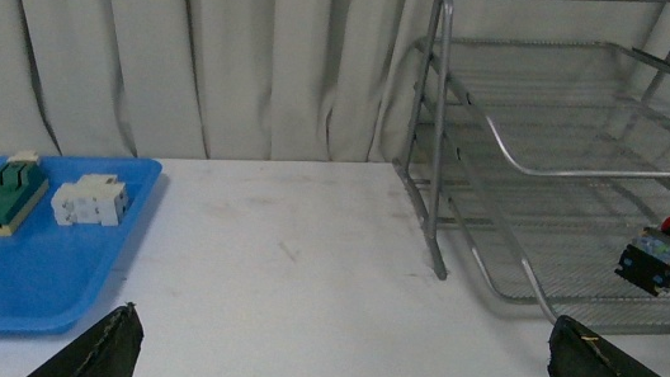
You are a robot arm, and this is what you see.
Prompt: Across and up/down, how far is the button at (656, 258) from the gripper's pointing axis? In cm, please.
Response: right: 24.5 cm and down: 13.7 cm

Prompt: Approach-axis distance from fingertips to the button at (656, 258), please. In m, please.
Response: approx. 0.205 m

